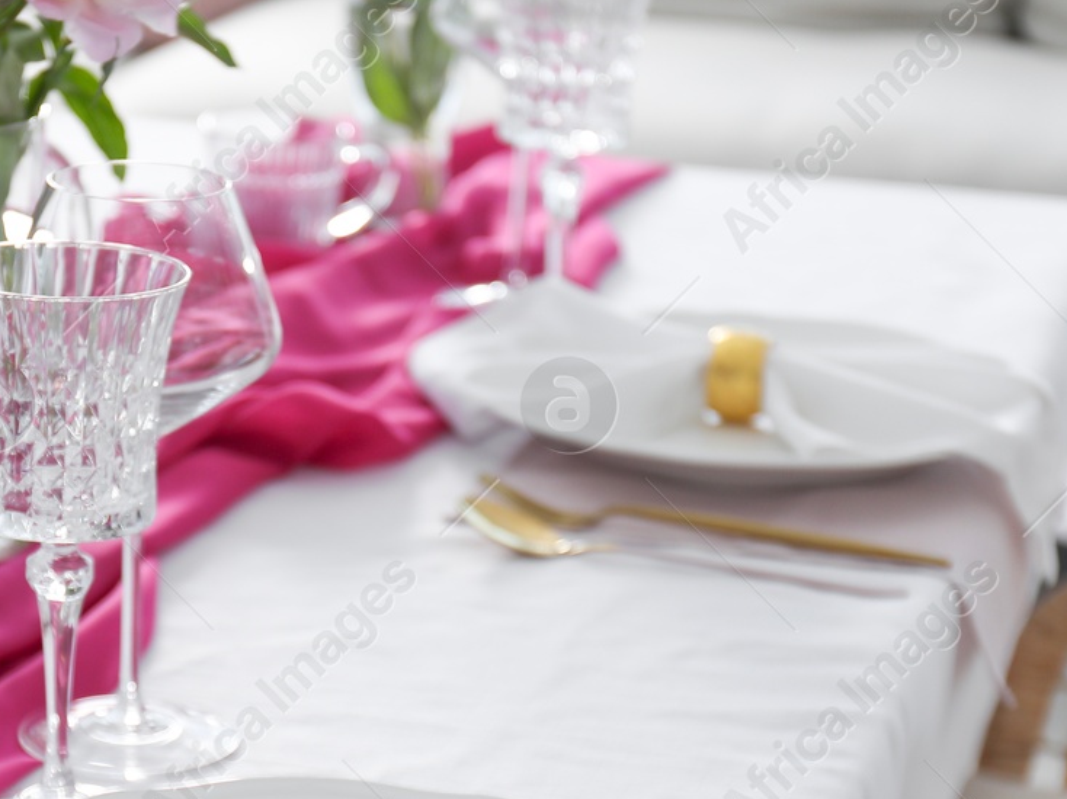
The distance separating the stemmed glass near (189, 390) and the spot at (698, 536) is roughly 27 centimetres.
The stemmed glass near (189, 390) is at a depth of 137 centimetres.
Seen from the camera, the spot at (698, 536) lies at a depth of 152 centimetres.
The distance from the camera to the spot at (457, 359) is 167 centimetres.
Looking through the camera, the spot at (544, 560) is about 150 centimetres away.
The scene depth at the spot at (650, 686) is 137 centimetres.
